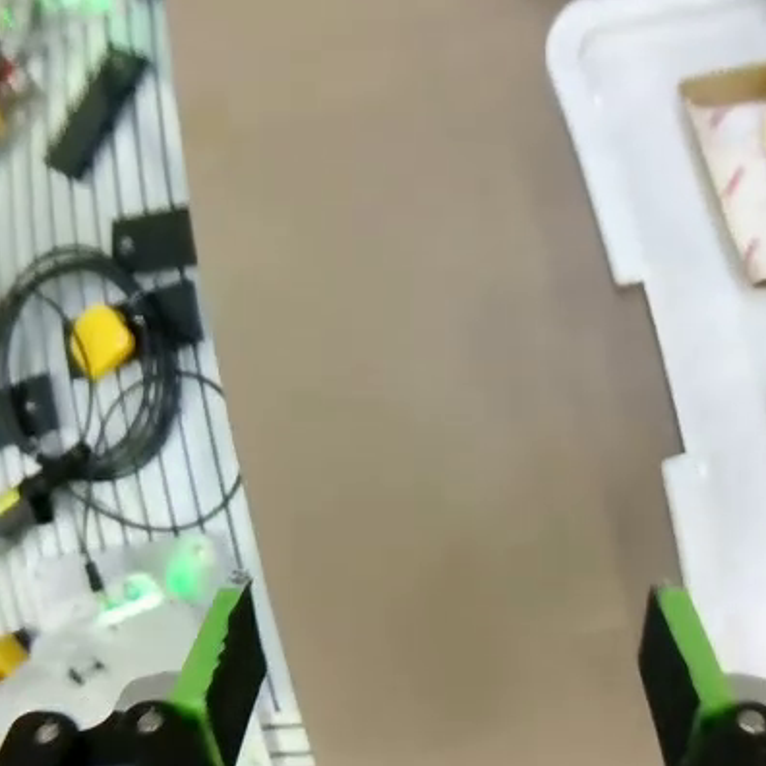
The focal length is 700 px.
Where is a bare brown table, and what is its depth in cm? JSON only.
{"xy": [414, 312], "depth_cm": 42.0}
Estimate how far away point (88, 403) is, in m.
0.637
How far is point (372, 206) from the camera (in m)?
0.426
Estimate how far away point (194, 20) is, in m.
0.458
